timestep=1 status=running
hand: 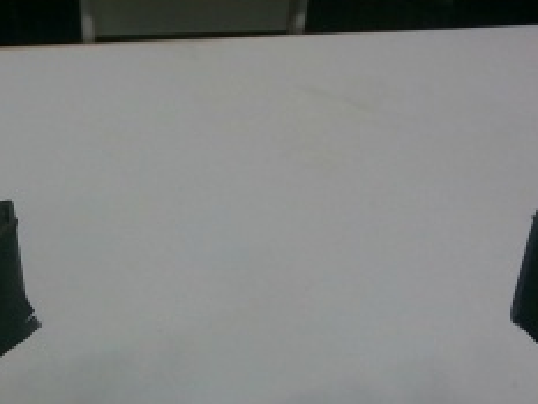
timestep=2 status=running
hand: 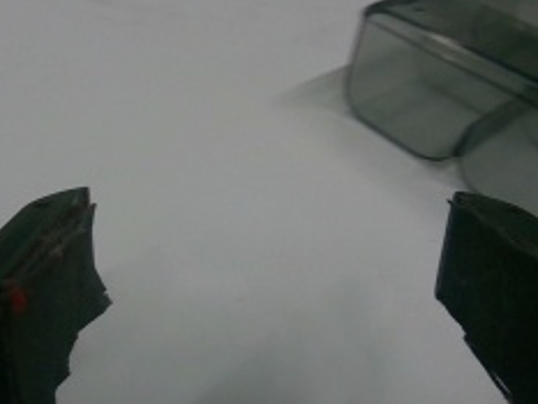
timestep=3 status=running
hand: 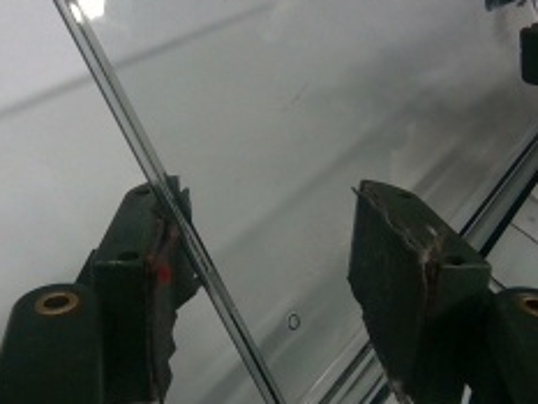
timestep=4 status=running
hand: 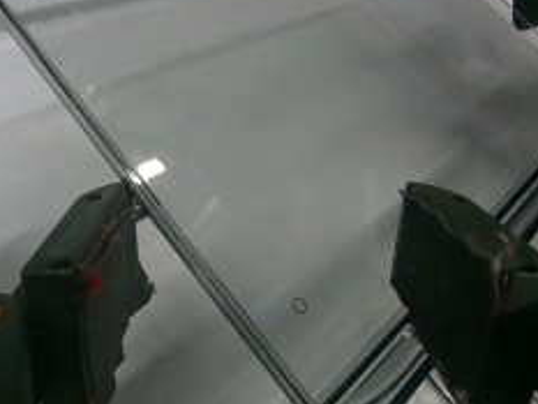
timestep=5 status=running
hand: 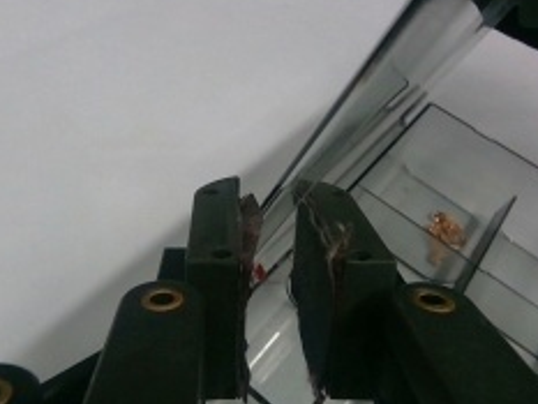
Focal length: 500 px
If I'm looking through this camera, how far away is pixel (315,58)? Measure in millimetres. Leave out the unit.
345

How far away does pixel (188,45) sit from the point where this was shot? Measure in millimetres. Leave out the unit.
321

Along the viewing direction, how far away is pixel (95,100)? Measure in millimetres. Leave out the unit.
267

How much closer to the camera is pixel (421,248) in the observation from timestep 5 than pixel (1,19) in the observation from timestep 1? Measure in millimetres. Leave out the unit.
1162

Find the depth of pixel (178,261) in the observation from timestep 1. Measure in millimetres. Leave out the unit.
192

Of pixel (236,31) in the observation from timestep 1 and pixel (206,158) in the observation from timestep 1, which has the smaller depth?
pixel (206,158) in the observation from timestep 1

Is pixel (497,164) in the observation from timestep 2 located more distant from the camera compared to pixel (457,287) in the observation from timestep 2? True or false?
true

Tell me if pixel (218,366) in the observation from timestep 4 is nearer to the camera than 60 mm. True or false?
false

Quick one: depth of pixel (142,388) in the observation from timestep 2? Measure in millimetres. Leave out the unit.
129

